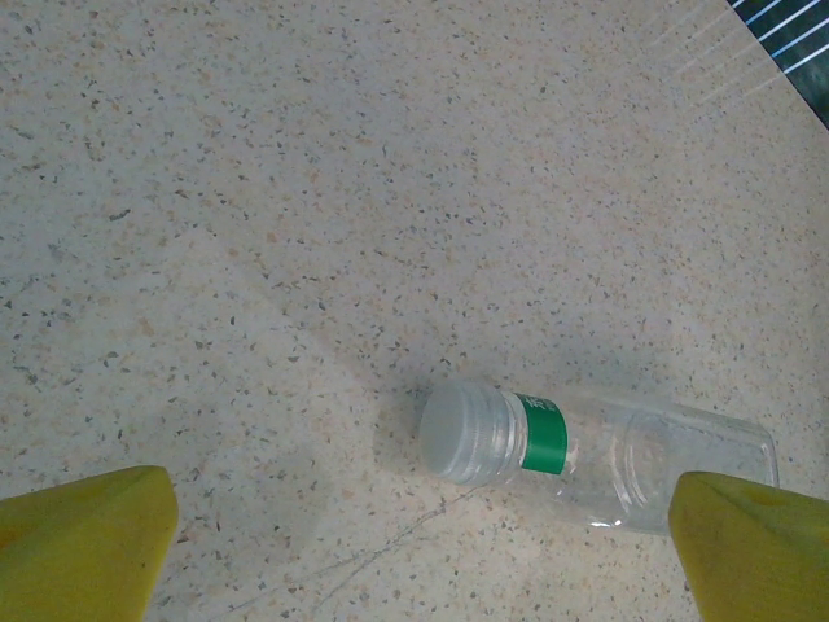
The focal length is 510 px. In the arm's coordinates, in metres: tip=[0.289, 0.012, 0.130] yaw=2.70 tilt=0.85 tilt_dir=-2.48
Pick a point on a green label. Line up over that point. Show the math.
Green label: pixel (545, 456)
Going straight down, the gripper lands at: (285, 468)
Gap right in the picture ≈ 0.089 m
Gap up in the picture ≈ 0.004 m
Picture right, in the arm's axes = (cos(yaw), sin(yaw)) = (cos(2.70), sin(2.70)) = (-0.904, 0.427)
Picture up, in the arm's axes = (-sin(yaw), cos(yaw)) = (-0.427, -0.904)
Move = gap right × picture right + gap up × picture up = 0.089 × (-0.904, 0.427) + 0.004 × (-0.427, -0.904) = (-0.082, 0.034) m
New position = tip + move = (0.289, 0.012) + (-0.082, 0.034) = (0.207, 0.046) m
Length of the move = √((-0.082)² + 0.034²) = 0.089 m
Lined up before moving (within 0.02 m)? 0.089 ≥ 0.02, so no
